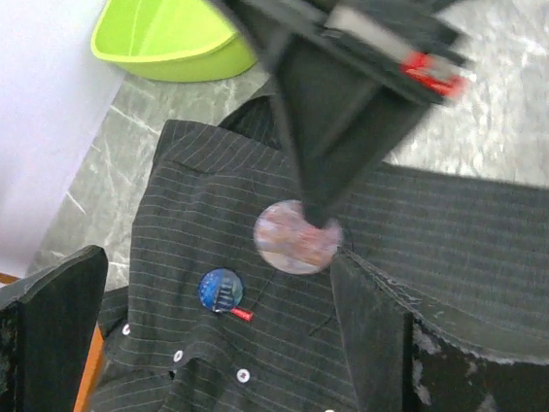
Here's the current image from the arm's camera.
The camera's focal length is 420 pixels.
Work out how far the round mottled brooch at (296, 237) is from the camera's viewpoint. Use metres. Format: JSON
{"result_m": 0.219}

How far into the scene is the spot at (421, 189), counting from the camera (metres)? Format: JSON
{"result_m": 0.384}

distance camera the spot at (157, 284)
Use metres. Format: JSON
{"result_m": 0.388}

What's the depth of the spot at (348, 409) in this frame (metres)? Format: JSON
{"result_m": 0.337}

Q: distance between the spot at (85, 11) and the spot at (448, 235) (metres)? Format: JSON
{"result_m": 0.565}

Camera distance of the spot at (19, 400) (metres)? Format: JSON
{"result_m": 0.084}

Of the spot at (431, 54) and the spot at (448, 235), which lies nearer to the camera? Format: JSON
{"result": "spot at (431, 54)"}

